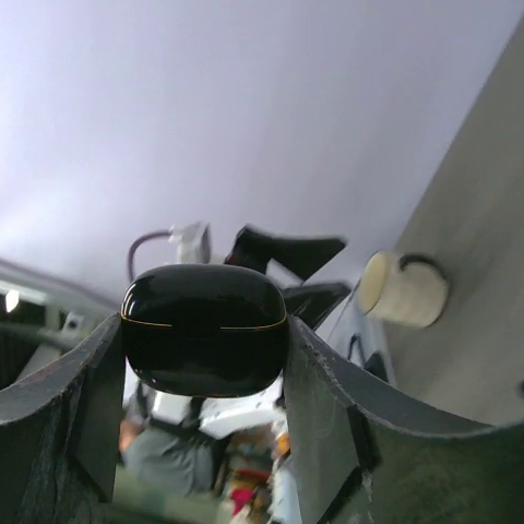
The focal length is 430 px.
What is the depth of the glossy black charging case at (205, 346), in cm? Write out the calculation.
True size: about 4.1 cm
Edge pixels: (205, 265), (205, 396)
Size in the image = 396 - 265 = 131 px
Distance = focal length * true size / size in the image = 430 * 4.1 / 131 = 13.5 cm
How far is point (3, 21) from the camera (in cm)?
66.8
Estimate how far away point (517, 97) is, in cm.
50.4
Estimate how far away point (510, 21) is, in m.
0.573
